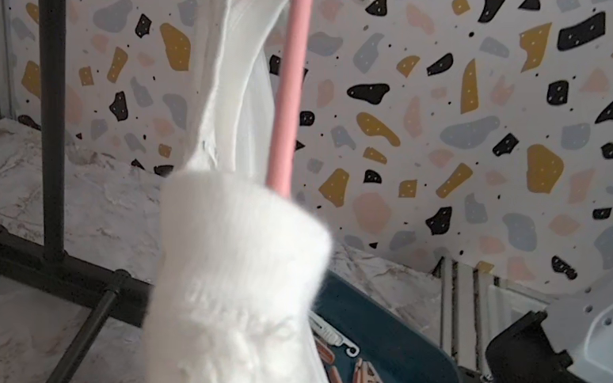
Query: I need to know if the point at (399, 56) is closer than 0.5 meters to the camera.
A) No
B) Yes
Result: A
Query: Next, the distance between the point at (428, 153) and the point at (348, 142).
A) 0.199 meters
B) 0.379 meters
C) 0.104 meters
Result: C
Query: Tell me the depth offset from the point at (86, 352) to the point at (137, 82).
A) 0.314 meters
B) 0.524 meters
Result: A
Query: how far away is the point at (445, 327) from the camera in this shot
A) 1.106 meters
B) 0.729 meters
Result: B
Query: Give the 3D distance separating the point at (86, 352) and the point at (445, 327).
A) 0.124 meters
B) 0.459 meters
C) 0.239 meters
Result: B
